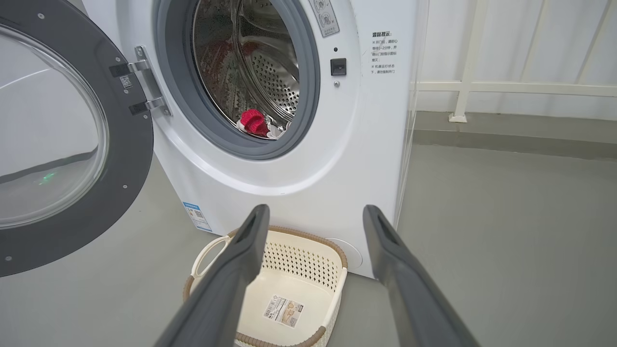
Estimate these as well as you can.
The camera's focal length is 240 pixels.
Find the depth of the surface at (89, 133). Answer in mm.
About 429 millimeters from the camera.
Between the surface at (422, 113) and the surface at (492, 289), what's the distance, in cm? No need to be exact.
I get 93 centimeters.
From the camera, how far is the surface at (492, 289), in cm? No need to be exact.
About 53 centimeters.
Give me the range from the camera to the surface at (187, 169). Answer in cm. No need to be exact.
About 61 centimeters from the camera.
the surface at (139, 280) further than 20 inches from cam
yes
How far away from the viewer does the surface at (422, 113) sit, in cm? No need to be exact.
It's 120 centimeters away.
